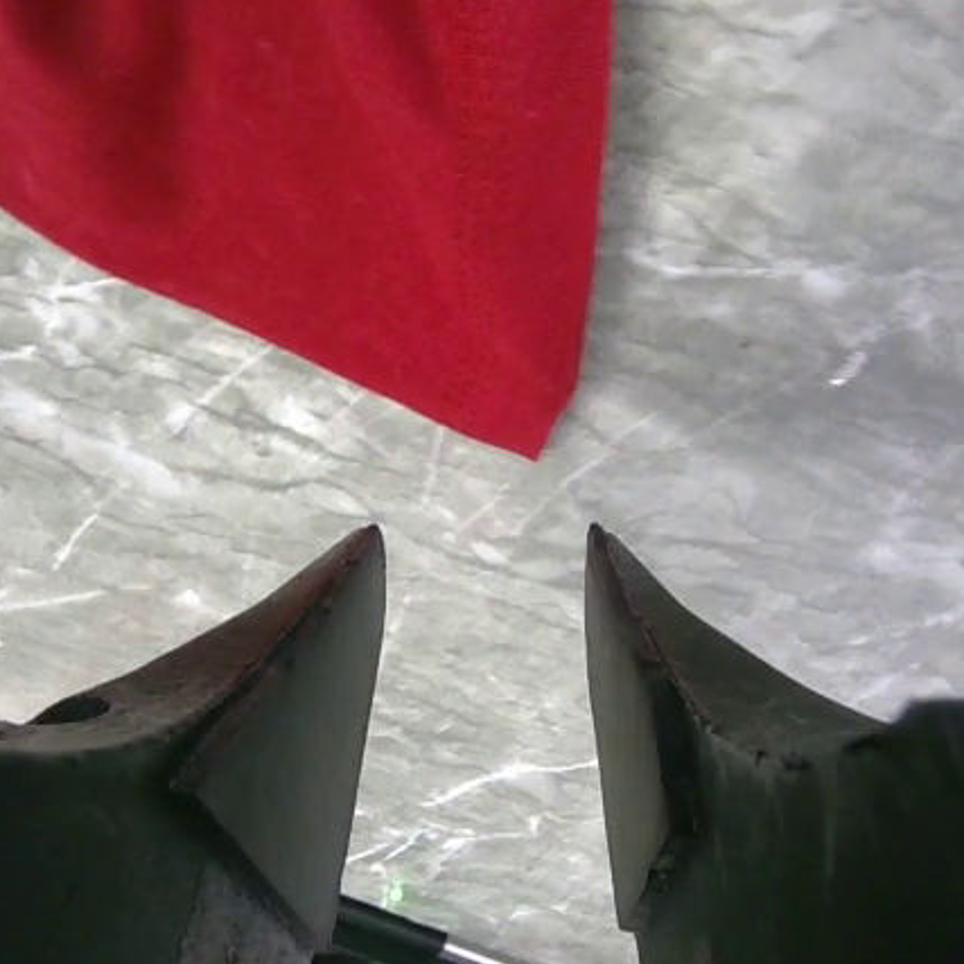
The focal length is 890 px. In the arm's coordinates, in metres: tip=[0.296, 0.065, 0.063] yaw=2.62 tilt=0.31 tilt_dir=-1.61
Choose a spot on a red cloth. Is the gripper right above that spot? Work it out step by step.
Red cloth: at (310, 118)
Going straight down, the gripper lands at: (522, 397)
Gap right in the image ≈ -0.040 m
Gap up in the image ≈ 0.057 m
Image right, in the arm's axes = (cos(yaw), sin(yaw)) = (cos(2.62), sin(2.62)) = (-0.867, 0.498)
Image up, in the arm's axes = (-sin(yaw), cos(yaw)) = (-0.498, -0.867)
Move = gap right × image right + gap up × image up = -0.040 × (-0.867, 0.498) + 0.057 × (-0.498, -0.867) = (0.006, -0.069) m
Target = tip + move = (0.296, 0.065) + (0.006, -0.069) = (0.302, -0.004) m
Length of the move = √(0.006² + (-0.069)²) = 0.069 m
Lined up (within 0.02 m)? 0.069 ≥ 0.02, so no
